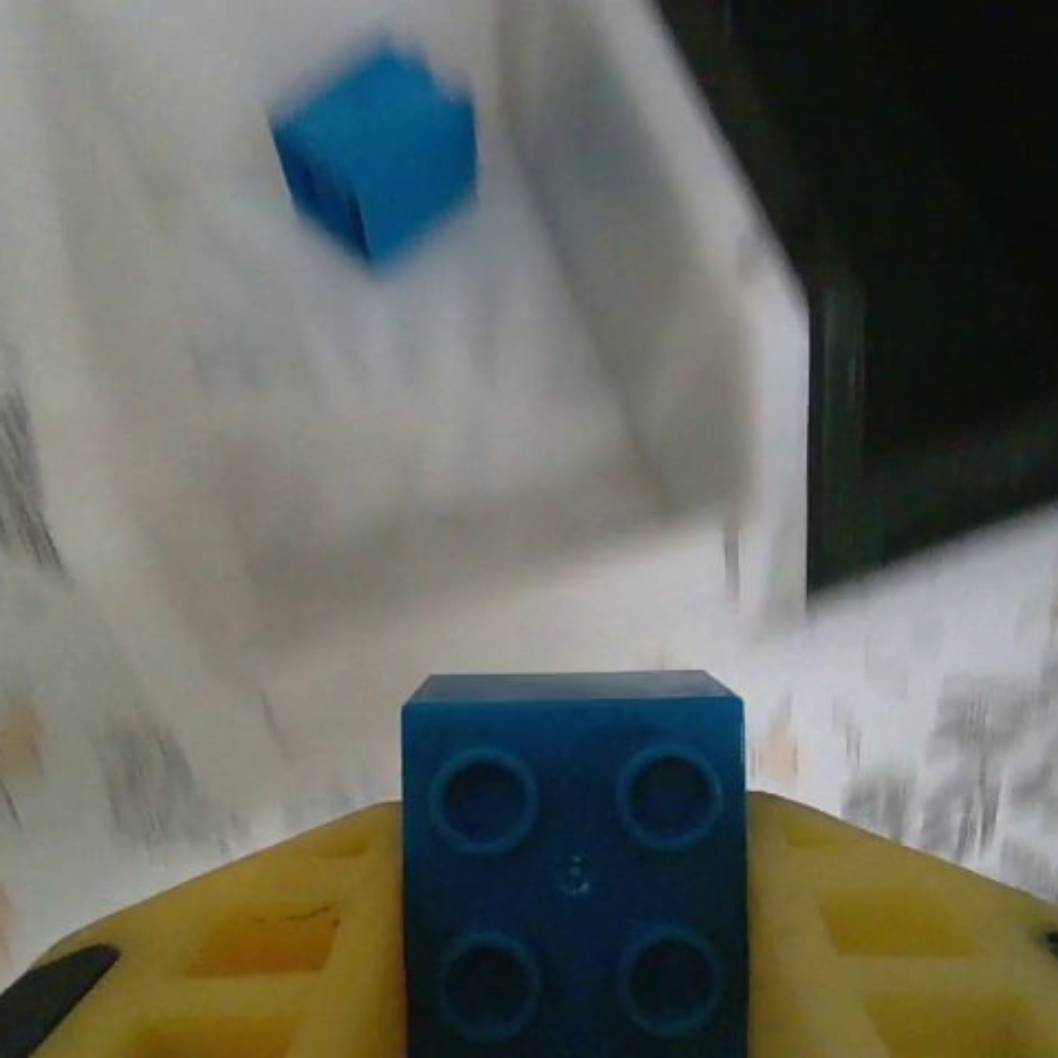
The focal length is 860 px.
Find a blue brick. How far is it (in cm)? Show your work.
Location: (571, 803)
Opposite edges: (404, 865), (746, 865)
Size in pixels = 746 - 404 = 342 px
Real size: about 3.0 cm
Distance = focal length * real size / size in pixels = 860 * 3.0 / 342 = 7.5 cm
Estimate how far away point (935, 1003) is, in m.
0.058
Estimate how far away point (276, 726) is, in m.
0.191
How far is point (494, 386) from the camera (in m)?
0.220
